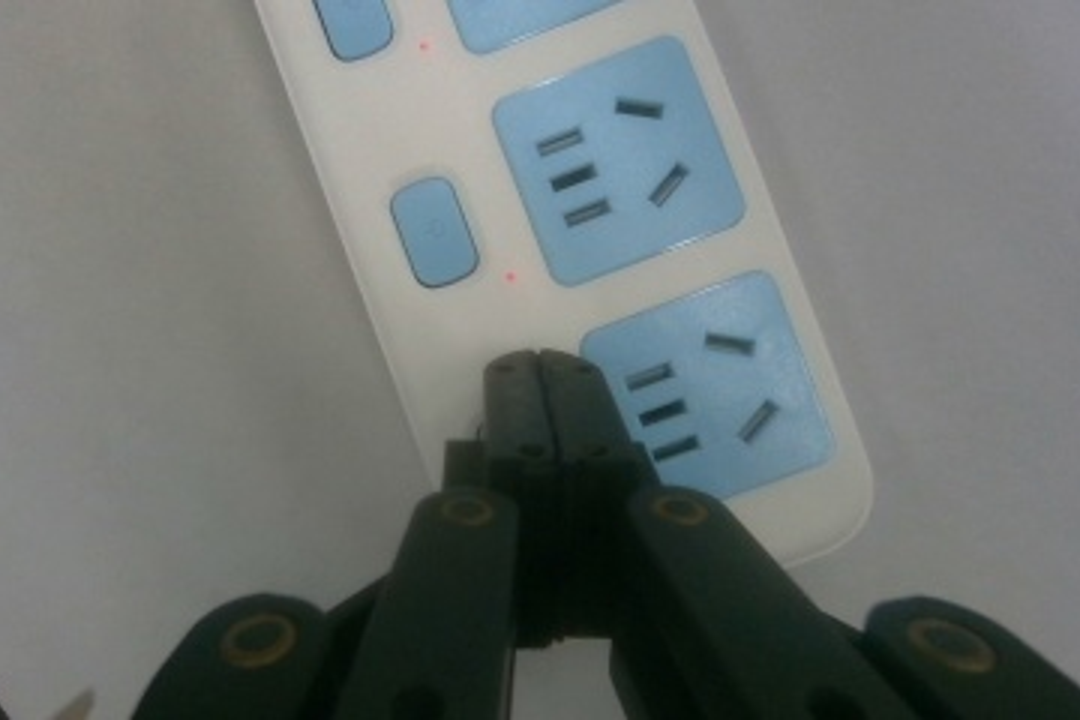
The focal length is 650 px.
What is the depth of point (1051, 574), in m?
0.134
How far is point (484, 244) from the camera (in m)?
0.110
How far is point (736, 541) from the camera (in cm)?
6.5
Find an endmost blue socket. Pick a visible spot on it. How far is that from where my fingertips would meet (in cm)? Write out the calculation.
Where the fingertips would meet: pixel (530, 397), depth ≈ 11.2 cm
Endmost blue socket: pixel (706, 391), depth ≈ 10.8 cm
Forward = object depth - fingertip depth = 10.8 - 11.2 = -0.4 cm
Right of the fingertips ≈ 2.9 cm
Down from the fingertips ≈ -0.1 cm
Straight-line distance = sqrt(forward^2 + right^2 + down^2) = sqrt((-0.4)^2 + 2.9^2 + (-0.1)^2) = 2.9 cm
